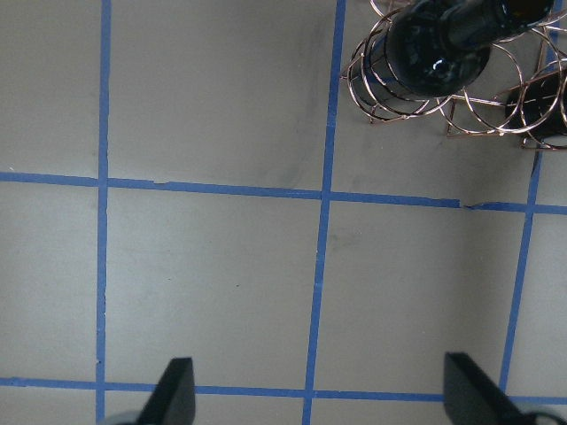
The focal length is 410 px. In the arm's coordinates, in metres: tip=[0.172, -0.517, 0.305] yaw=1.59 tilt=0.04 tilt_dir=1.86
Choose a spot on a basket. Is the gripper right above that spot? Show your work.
Basket: at (467, 99)
Where the gripper would land: (287, 242)
Offset right in the image ≈ 0.161 m
Offset up in the image ≈ 0.139 m
Image right, in the arm's axes = (cos(yaw), sin(yaw)) = (cos(1.59), sin(1.59)) = (-0.019, 1.000)
Image up, in the arm's axes = (-sin(yaw), cos(yaw)) = (-1.000, -0.019)
Move = offset right × image right + offset up × image up = 0.161 × (-0.019, 1.000) + 0.139 × (-1.000, -0.019) = (-0.142, 0.158) m
Goal = tip + move = (0.172, -0.517) + (-0.142, 0.158) = (0.030, -0.359) m
Distance to move = √((-0.142)² + 0.158²) = 0.212 m
Lined up (within 0.02 m)? 0.212 ≥ 0.02, so no
